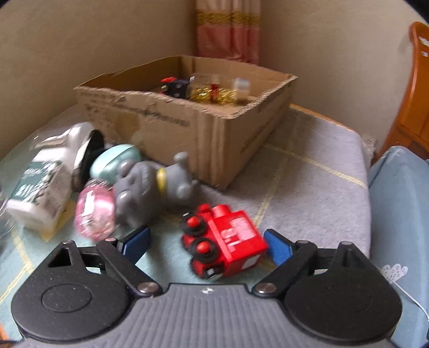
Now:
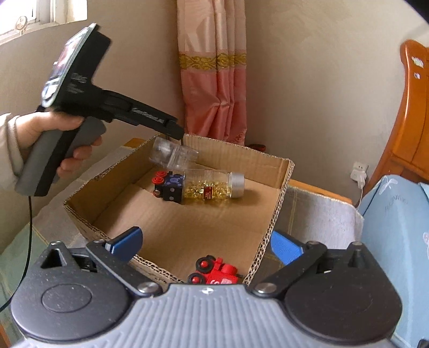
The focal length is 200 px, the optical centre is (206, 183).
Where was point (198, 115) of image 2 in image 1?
hidden
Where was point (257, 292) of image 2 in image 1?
on the gripper
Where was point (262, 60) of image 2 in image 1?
[276, 28]
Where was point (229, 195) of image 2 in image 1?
[234, 99]
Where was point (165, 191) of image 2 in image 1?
[171, 88]
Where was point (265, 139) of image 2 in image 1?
hidden
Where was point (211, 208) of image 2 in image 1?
[216, 106]
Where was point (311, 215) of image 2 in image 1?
[316, 129]
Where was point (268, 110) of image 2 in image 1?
hidden
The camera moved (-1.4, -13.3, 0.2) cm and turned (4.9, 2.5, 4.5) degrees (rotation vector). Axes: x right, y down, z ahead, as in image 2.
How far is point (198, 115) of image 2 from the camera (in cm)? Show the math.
Match in image 1: hidden, so can't triangulate
Depth by eye ≈ 72.3 cm
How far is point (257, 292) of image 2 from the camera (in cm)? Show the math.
Match in image 1: it moves with the camera, so can't triangulate
Depth by eye ≈ 5.6 cm
